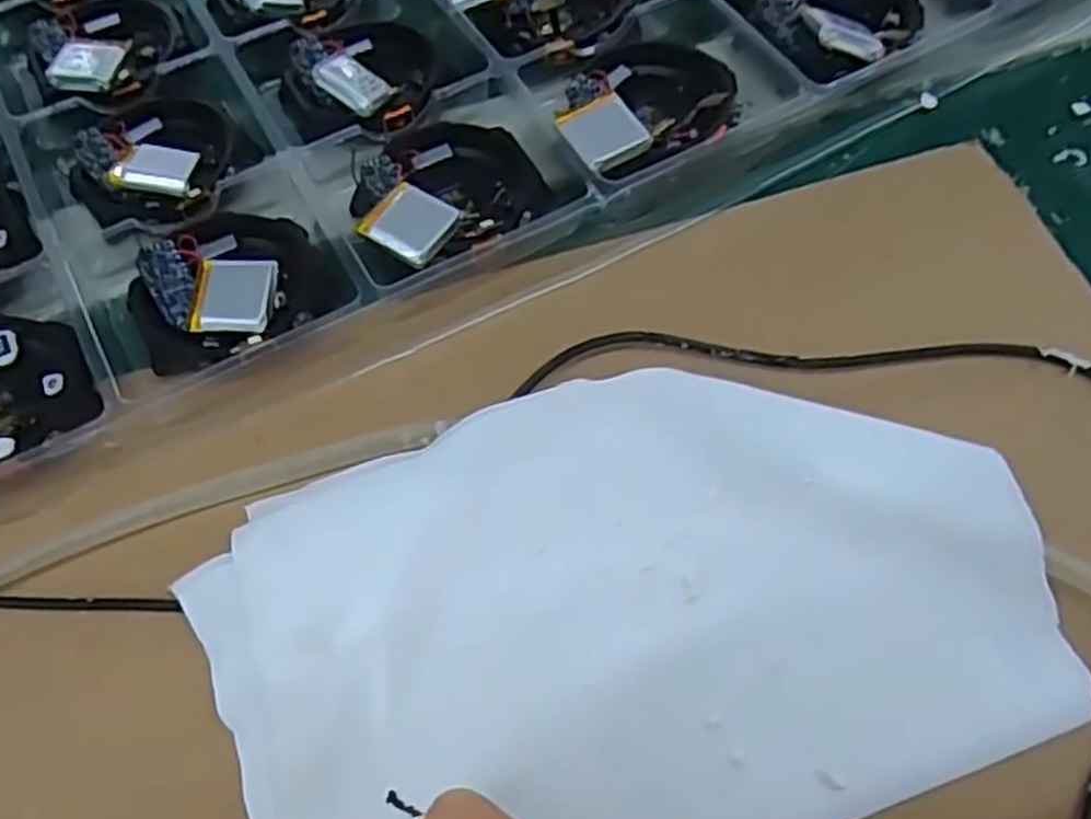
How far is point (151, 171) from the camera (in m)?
0.24
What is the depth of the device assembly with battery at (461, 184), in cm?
24.2
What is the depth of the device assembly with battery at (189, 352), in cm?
23.2
